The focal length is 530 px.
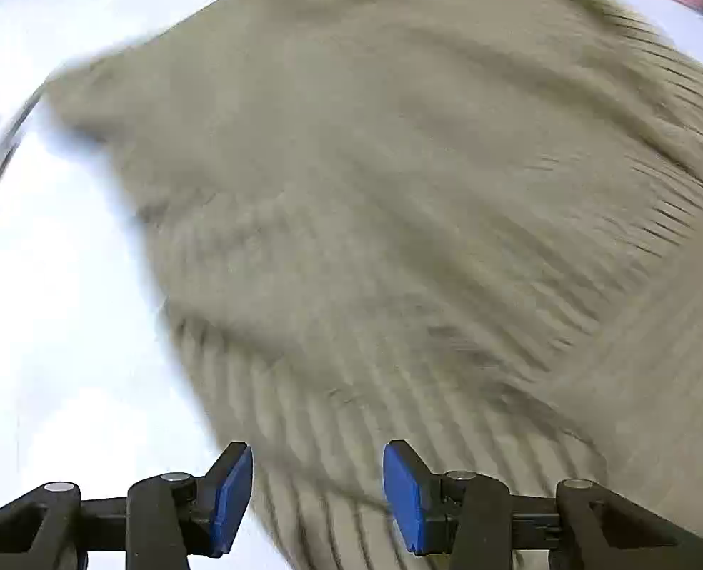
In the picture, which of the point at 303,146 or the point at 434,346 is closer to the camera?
the point at 434,346

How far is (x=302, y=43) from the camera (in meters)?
0.440

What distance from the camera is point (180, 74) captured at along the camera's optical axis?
43.9 cm

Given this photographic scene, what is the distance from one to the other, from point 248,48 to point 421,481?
443mm

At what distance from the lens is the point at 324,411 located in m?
0.246

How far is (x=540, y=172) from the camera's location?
338 millimetres

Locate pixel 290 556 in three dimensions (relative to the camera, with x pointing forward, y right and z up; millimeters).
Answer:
(209, -26, -116)

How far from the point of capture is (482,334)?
26.7 centimetres

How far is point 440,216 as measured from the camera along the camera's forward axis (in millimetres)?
320

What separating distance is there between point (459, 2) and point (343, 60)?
0.566 ft

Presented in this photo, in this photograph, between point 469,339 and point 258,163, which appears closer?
point 469,339

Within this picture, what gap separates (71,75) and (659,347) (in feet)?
1.753

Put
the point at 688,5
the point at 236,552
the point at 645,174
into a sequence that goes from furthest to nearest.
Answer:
the point at 688,5 > the point at 645,174 > the point at 236,552

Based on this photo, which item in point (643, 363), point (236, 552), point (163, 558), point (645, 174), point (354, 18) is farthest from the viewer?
point (354, 18)

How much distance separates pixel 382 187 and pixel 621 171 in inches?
6.74

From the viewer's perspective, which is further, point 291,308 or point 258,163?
point 258,163

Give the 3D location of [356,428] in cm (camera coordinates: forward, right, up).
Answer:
(23.9, 0.3, -6.6)

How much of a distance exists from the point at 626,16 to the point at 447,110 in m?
0.282

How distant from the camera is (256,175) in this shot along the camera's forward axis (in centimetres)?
34.4

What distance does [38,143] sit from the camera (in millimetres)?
431

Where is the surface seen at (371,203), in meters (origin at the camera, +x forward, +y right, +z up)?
(0.322, 0.012, 0.049)

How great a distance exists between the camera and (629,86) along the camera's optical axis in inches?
15.77

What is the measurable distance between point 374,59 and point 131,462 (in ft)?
1.156
